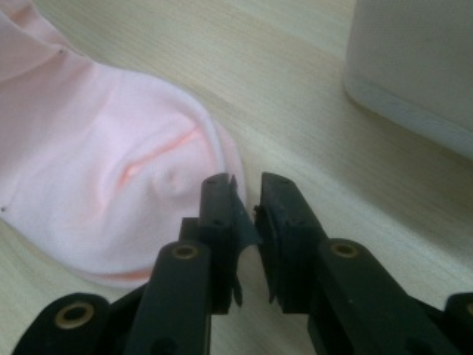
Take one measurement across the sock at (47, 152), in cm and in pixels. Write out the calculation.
Real size ≈ 7.9 cm
Endpoints: (13, 225), (92, 61)
Size in the image = sqrt((92 - 13)^2 + (225 - 61)^2) = 182 px
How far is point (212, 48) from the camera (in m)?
0.142
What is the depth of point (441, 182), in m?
0.104
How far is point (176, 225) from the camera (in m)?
0.101
